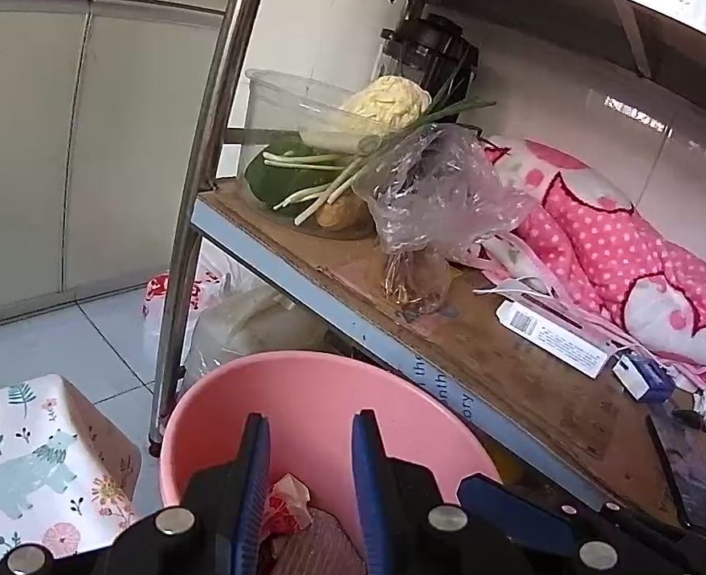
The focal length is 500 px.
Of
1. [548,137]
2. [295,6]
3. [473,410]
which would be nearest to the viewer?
[473,410]

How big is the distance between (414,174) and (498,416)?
0.903 feet

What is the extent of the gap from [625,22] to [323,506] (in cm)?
54.4

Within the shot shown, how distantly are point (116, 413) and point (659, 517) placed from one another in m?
0.904

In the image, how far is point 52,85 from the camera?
75.2 cm

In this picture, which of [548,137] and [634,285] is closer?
[634,285]

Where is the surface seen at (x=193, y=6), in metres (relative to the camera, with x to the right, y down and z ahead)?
(-0.326, -0.603, 0.896)

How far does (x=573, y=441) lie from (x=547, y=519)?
0.786 feet

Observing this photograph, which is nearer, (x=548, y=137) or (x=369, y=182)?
(x=369, y=182)

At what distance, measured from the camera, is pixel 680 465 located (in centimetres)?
37.6

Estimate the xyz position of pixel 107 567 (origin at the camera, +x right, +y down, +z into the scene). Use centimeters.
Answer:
(-3.7, 4.3, 6.0)

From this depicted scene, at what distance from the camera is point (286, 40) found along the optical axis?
0.963 m

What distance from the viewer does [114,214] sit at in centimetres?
102.7

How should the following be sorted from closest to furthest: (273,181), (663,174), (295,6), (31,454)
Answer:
(31,454)
(273,181)
(663,174)
(295,6)

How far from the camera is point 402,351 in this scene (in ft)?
1.520

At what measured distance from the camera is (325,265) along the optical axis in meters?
0.513

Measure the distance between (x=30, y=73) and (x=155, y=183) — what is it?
1.391 feet

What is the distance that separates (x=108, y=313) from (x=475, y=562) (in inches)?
46.93

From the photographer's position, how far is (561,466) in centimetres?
38.4

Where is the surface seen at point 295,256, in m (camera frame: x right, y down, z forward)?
(-0.060, -0.033, 0.517)

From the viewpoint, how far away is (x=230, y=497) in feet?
0.279

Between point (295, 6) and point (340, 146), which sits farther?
point (295, 6)

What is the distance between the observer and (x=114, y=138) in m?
0.927
